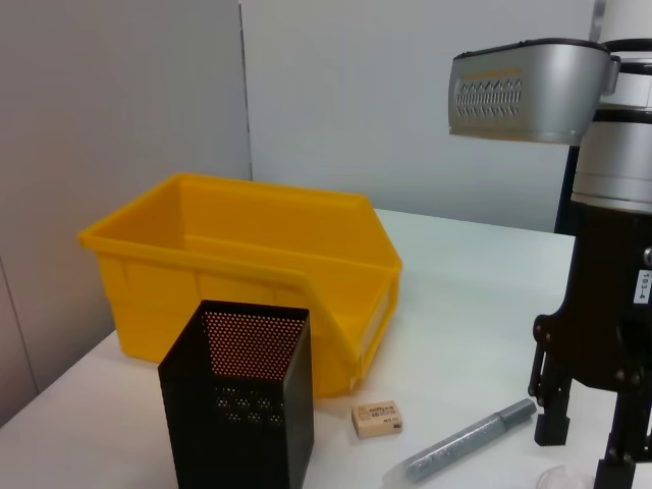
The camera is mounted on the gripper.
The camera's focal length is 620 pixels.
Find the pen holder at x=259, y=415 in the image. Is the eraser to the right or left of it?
Right

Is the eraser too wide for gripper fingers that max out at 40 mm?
No

